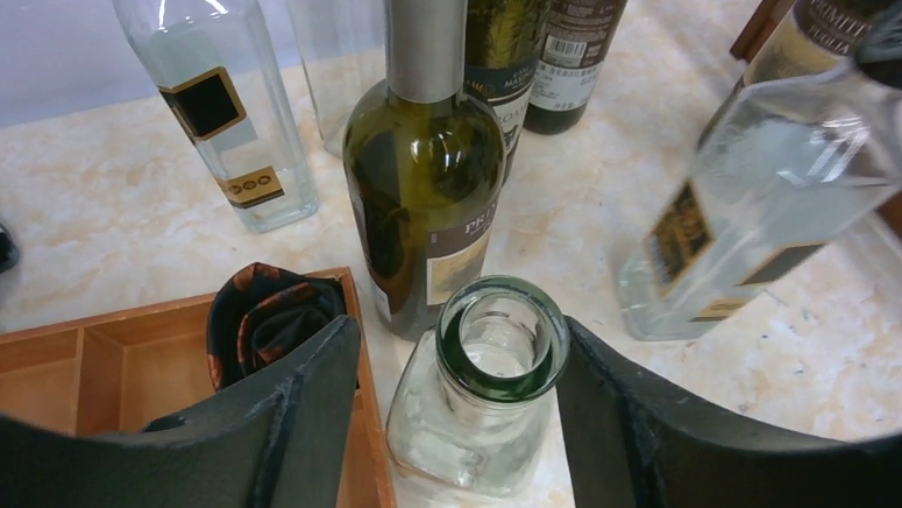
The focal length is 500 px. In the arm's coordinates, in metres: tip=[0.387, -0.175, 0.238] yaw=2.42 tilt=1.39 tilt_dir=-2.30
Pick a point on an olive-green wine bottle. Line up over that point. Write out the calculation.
Olive-green wine bottle: pixel (424, 146)
Going straight down, the gripper lands at: (444, 454)
Error right in the picture ~ -0.013 m
Error up in the picture ~ 0.079 m
Picture right, in the arm's axes = (cos(yaw), sin(yaw)) = (cos(2.42), sin(2.42)) = (-0.751, 0.661)
Picture up, in the arm's axes = (-sin(yaw), cos(yaw)) = (-0.661, -0.751)
Move = error right * picture right + error up * picture up = -0.013 * (-0.751, 0.661) + 0.079 * (-0.661, -0.751) = (-0.042, -0.068) m
Goal = tip + move = (0.387, -0.175) + (-0.042, -0.068) = (0.345, -0.243) m
Length of the move = sqrt((-0.042)**2 + (-0.068)**2) = 0.080 m
Lined up before moving (within 0.02 m)? 0.080 >= 0.02, so no
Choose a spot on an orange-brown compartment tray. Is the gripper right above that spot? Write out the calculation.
Orange-brown compartment tray: pixel (85, 376)
Going straight down, the gripper lands at: (444, 454)
Error right in the picture ~ -0.224 m
Error up in the picture ~ 0.033 m
Picture right, in the arm's axes = (cos(yaw), sin(yaw)) = (cos(2.42), sin(2.42)) = (-0.751, 0.661)
Picture up, in the arm's axes = (-sin(yaw), cos(yaw)) = (-0.661, -0.751)
Move = error right * picture right + error up * picture up = -0.224 * (-0.751, 0.661) + 0.033 * (-0.661, -0.751) = (0.146, -0.173) m
Goal = tip + move = (0.387, -0.175) + (0.146, -0.173) = (0.533, -0.348) m
Length of the move = sqrt(0.146**2 + (-0.173)**2) = 0.226 m
Lined up (within 0.02 m)? 0.226 >= 0.02, so no
